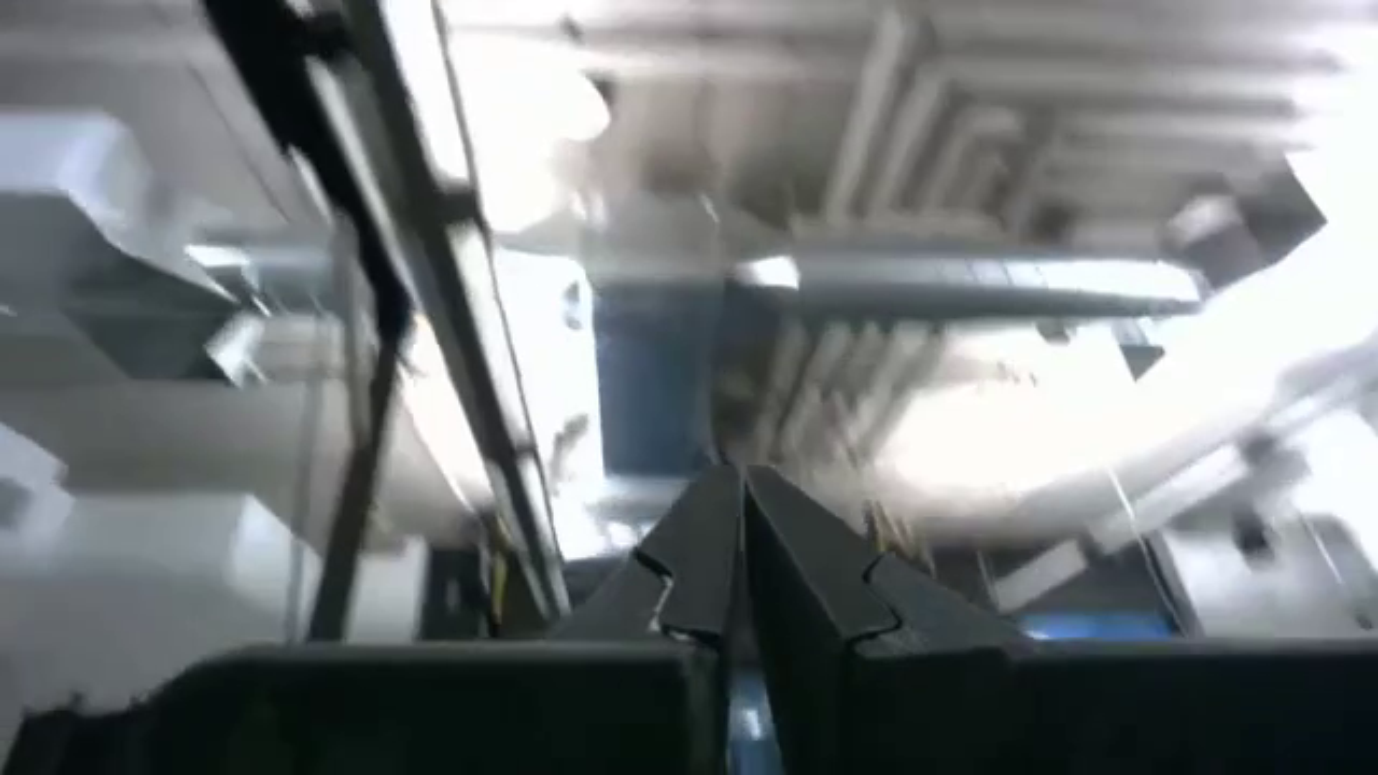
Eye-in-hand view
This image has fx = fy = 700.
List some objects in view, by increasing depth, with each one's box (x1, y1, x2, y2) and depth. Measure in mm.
white metal beam: [0, 26, 228, 69], 1055 mm
white ceiling light: [452, 56, 611, 153], 1312 mm
white metal beam: [452, 28, 863, 82], 1313 mm
white metal beam: [945, 54, 1337, 103], 1359 mm
white metal beam: [1059, 110, 1324, 151], 1457 mm
white ceiling light: [478, 159, 571, 232], 1491 mm
blue panel: [594, 284, 721, 476], 1923 mm

